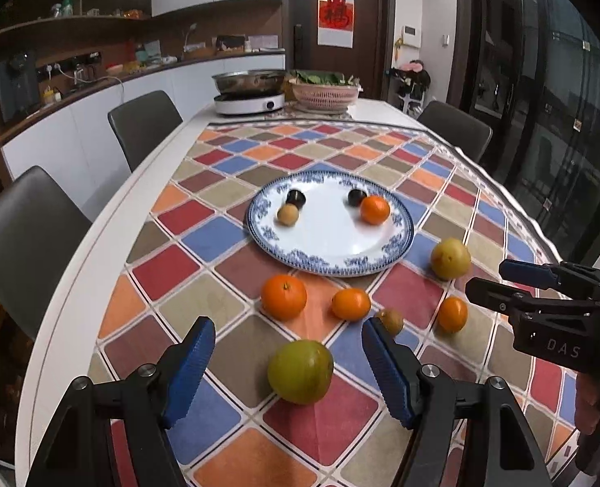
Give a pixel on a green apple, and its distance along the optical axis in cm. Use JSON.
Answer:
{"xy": [300, 372], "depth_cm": 14.7}

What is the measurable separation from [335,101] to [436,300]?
2.306 ft

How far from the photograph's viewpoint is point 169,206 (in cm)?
35.3

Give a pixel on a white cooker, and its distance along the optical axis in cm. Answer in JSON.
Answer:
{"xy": [250, 100], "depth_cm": 68.5}

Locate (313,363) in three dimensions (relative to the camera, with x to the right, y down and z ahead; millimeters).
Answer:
(10, 78, 151)

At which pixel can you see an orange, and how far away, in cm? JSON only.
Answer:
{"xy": [374, 210], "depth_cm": 30.7}

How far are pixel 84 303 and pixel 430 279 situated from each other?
0.412m

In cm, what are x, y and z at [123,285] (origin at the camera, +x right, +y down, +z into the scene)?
(-20.5, 4.7, 23.8)

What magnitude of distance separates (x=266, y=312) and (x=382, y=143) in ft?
1.756

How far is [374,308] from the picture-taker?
0.769ft

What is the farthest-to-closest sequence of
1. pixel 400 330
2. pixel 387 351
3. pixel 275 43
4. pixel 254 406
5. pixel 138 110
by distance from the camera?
pixel 275 43
pixel 138 110
pixel 400 330
pixel 254 406
pixel 387 351

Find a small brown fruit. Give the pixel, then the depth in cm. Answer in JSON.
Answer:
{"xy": [391, 320], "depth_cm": 19.8}

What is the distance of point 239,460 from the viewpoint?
0.419 ft

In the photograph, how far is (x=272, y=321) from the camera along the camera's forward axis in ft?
0.727

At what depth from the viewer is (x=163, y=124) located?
77.7 cm

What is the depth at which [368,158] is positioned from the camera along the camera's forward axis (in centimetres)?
49.6

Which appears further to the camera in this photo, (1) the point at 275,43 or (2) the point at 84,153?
(1) the point at 275,43

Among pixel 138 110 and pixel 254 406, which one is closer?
pixel 254 406

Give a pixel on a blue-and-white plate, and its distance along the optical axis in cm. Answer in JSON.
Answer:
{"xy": [332, 266], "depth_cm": 25.7}

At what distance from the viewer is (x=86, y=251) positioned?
27.6 cm

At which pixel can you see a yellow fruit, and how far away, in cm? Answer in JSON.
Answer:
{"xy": [450, 259], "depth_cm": 23.4}

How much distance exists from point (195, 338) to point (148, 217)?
1.033 ft

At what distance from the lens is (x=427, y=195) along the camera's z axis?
401 millimetres
